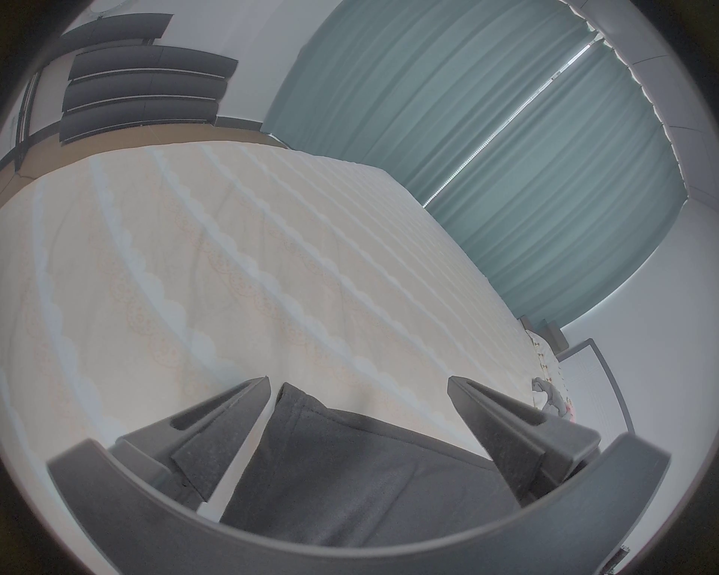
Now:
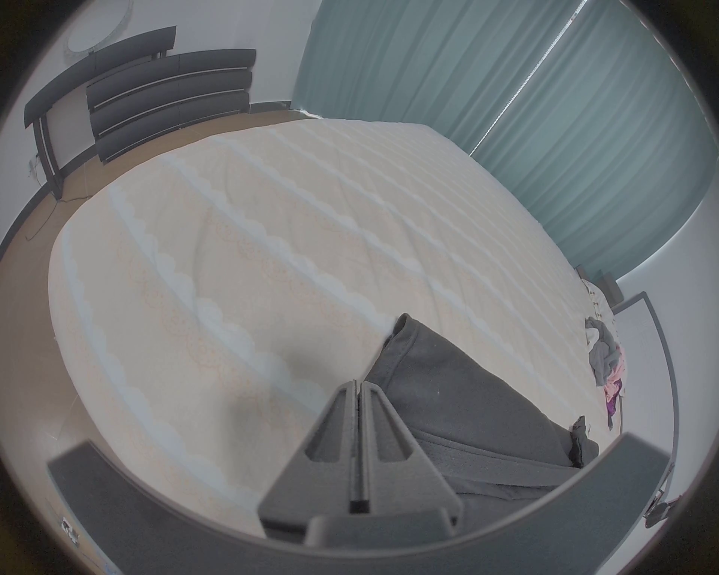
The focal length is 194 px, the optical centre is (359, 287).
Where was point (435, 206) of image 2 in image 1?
[353, 276]
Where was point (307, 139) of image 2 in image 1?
[200, 167]
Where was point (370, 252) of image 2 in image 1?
[190, 381]
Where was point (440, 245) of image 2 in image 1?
[340, 348]
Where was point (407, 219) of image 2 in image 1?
[293, 303]
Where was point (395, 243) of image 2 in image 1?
[247, 358]
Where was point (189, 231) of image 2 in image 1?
out of view
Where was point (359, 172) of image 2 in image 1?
[245, 221]
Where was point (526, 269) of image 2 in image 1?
[470, 347]
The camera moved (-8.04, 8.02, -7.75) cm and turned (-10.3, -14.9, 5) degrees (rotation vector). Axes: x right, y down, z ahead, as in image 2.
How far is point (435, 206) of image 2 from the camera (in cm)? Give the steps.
Match in image 1: (353, 276)
Lens distortion: too large to triangulate
Depth by eye ≈ 31.0 cm
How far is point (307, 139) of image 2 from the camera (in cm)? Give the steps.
Match in image 1: (200, 167)
Lens distortion: too large to triangulate
Depth by eye ≈ 27.8 cm
